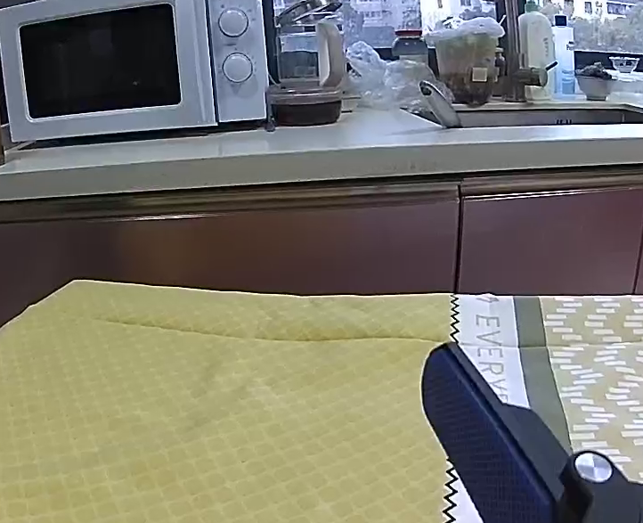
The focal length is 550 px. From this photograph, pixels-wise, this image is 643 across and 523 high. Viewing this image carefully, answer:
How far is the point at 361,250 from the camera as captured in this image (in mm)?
739

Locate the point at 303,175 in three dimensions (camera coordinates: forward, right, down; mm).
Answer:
(695, -22, -109)

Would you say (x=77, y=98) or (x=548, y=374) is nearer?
(x=548, y=374)

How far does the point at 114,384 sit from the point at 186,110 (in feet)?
1.900

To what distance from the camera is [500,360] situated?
37.2 cm

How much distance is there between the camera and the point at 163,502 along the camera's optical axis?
250mm

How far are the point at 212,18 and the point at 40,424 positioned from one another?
0.694 meters

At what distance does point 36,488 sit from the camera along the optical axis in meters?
0.246

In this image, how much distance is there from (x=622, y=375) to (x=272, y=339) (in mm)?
261

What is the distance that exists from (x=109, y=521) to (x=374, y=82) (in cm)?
102.2

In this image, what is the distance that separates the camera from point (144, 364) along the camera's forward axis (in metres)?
0.372

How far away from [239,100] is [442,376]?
2.645 feet

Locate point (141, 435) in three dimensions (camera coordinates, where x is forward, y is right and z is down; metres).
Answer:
(0.301, -0.102, 0.105)

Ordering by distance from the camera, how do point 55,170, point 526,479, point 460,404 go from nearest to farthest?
point 526,479 < point 460,404 < point 55,170

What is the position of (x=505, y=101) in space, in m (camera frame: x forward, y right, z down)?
(1.161, 0.431, -0.346)

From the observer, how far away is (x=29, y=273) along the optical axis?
705 mm

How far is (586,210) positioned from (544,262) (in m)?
0.100

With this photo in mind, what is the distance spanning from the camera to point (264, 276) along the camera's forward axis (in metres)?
0.739

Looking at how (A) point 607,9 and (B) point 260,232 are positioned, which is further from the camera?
(A) point 607,9

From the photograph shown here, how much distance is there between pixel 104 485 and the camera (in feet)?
0.843

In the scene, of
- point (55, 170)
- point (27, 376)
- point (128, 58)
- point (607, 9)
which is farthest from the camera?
point (607, 9)

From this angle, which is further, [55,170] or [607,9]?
[607,9]

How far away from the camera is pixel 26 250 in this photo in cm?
69.2
